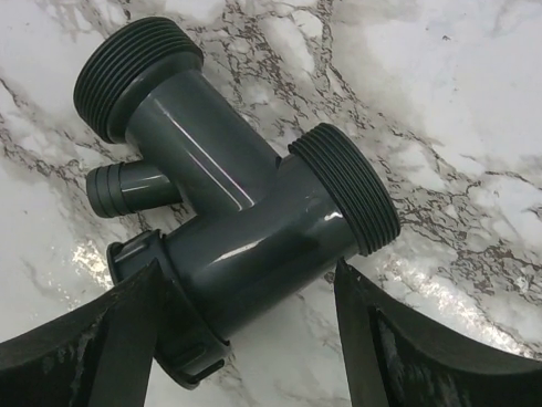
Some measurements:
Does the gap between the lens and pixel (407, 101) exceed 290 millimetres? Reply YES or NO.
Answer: NO
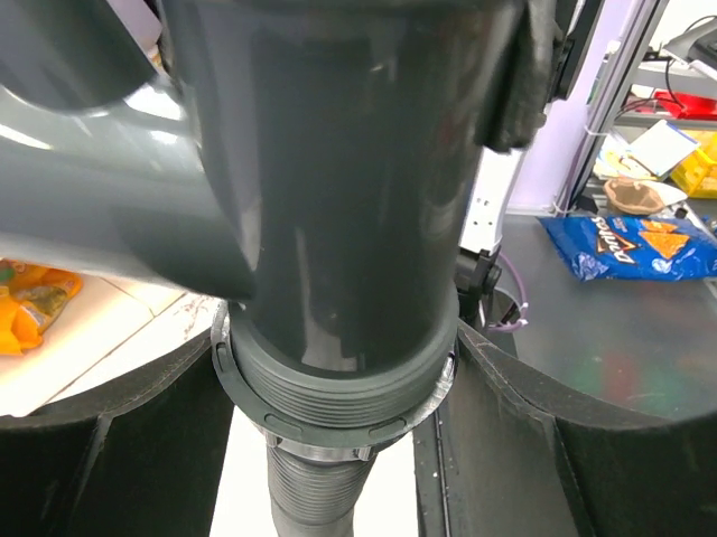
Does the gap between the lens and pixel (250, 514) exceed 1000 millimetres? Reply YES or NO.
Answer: NO
